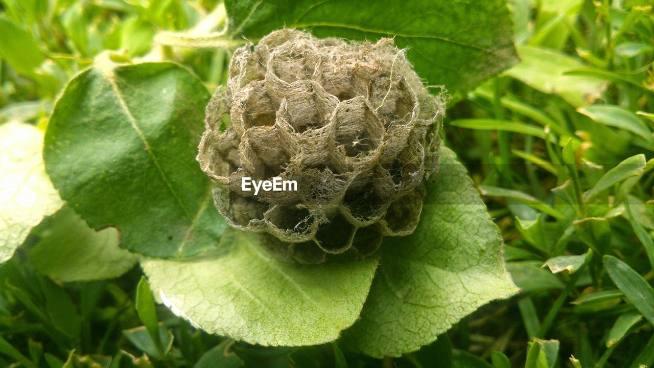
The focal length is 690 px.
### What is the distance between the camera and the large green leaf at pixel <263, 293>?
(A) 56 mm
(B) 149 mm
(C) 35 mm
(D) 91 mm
D

